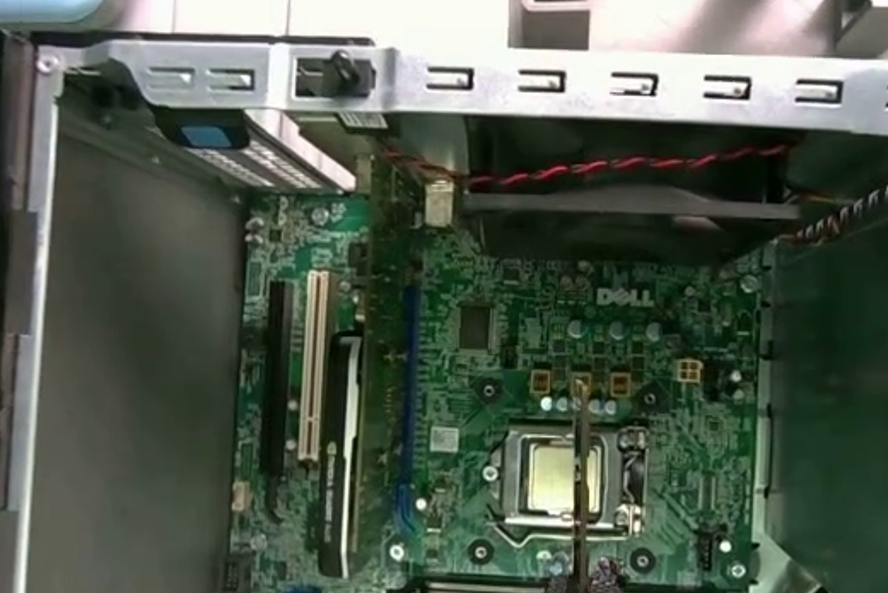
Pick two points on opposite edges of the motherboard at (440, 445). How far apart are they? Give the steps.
Actual size ≈ 24.3 cm
Edge pixels: (237, 438), (754, 457)
Size in pixels = sqrt((754 - 237)^2 + (457 - 438)^2) = 517 px
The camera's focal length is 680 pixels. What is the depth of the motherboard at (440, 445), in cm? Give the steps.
Distance from the camera = focal length * actual size / size in pixels = 680 * 24.3 / 517 = 32.0 cm
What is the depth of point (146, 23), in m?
0.340
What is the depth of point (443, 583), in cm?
31.5
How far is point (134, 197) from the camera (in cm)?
24.3
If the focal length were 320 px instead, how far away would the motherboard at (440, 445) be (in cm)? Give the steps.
Distance from the camera = focal length * actual size / size in pixels = 320 * 24.3 / 517 = 15.0 cm
